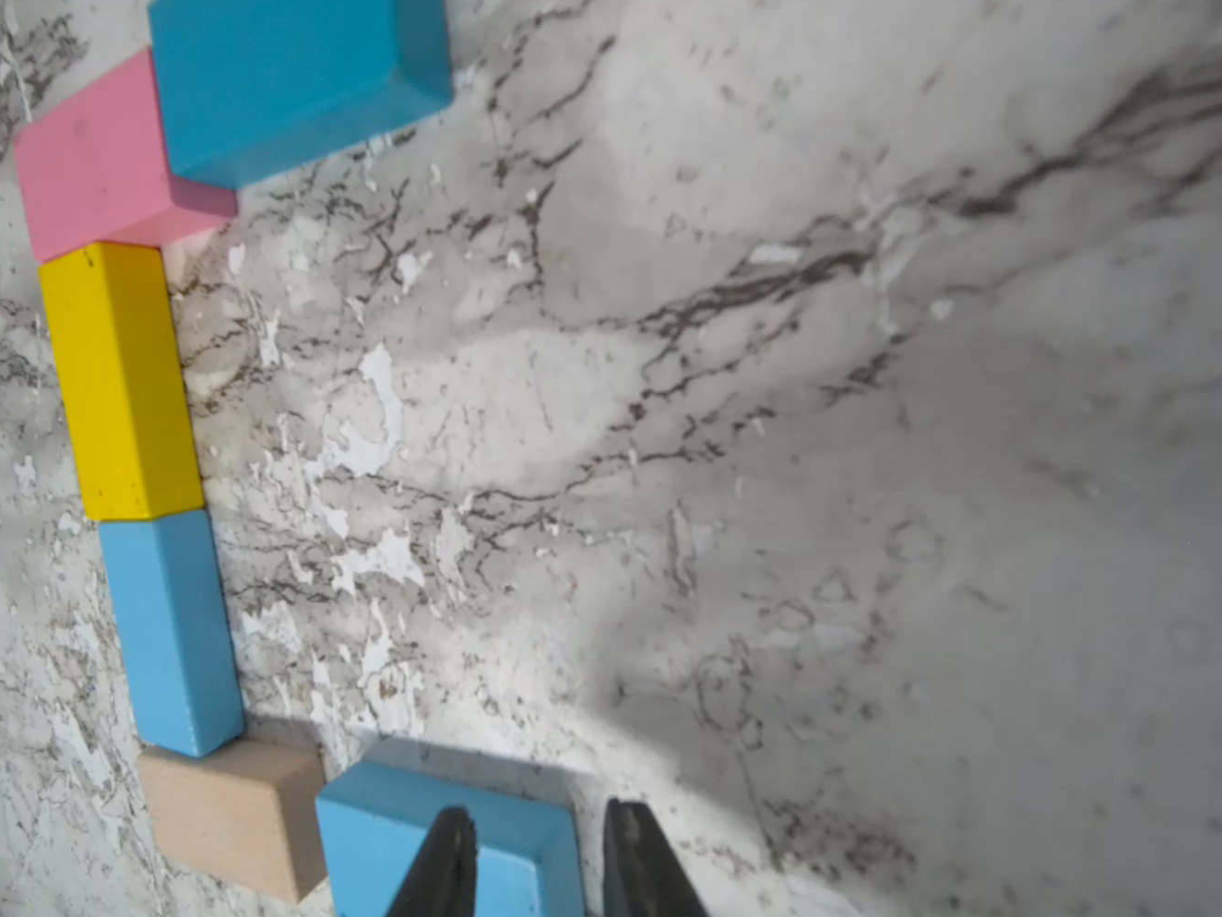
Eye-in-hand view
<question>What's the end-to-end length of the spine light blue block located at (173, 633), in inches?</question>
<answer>Estimated 2.2 inches.</answer>
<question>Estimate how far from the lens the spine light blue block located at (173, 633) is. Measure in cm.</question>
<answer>15.2 centimetres from the camera.</answer>
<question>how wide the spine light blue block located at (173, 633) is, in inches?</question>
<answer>About 1.1 inches across.</answer>
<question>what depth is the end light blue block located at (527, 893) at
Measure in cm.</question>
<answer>About 11.2 centimetres from the camera.</answer>
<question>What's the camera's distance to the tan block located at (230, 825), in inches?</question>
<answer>Looks like 6.0 inches.</answer>
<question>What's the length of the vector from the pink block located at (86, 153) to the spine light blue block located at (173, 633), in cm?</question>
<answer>Just about 10.3 centimetres.</answer>
